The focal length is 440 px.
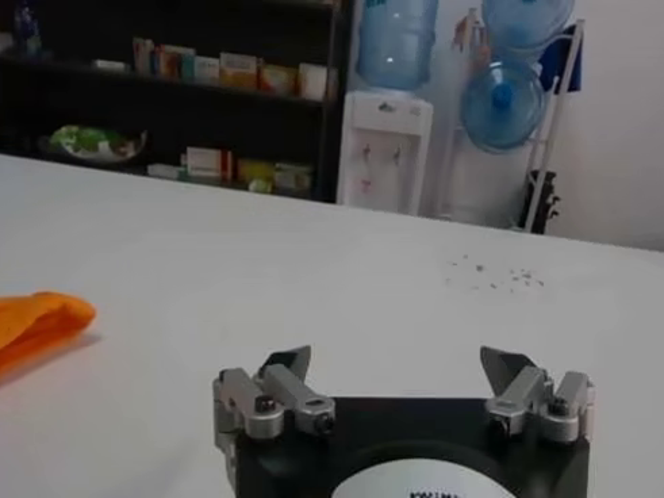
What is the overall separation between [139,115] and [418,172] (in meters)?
1.236

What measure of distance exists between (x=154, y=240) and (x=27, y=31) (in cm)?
174.7

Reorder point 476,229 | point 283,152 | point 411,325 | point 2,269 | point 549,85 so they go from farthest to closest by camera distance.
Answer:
point 283,152
point 549,85
point 476,229
point 2,269
point 411,325

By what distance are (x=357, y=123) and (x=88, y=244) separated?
1126mm

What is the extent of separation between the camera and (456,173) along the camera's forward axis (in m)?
1.818

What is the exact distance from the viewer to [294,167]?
1867 millimetres

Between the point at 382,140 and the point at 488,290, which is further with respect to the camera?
the point at 382,140

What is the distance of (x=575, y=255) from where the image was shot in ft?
1.848

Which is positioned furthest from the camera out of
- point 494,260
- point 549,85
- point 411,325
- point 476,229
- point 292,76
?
point 292,76

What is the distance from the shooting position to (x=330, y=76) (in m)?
1.578

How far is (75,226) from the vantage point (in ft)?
1.710

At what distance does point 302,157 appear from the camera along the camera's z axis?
74.98 inches

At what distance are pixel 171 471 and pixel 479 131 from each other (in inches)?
55.08

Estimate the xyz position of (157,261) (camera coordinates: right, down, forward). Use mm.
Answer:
(-171, 13, 457)

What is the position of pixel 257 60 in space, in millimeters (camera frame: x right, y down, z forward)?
(-282, -728, 1744)

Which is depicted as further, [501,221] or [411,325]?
[501,221]

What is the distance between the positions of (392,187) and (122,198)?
1.098 metres

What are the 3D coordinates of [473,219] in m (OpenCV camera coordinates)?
(0.626, -0.128, 1.894)

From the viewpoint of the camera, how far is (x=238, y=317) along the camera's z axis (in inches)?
14.85

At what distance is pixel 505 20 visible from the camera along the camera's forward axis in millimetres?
1278

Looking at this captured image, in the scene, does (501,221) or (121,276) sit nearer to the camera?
(121,276)

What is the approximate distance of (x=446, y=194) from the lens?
72.49 inches

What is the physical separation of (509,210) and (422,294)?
5.204ft
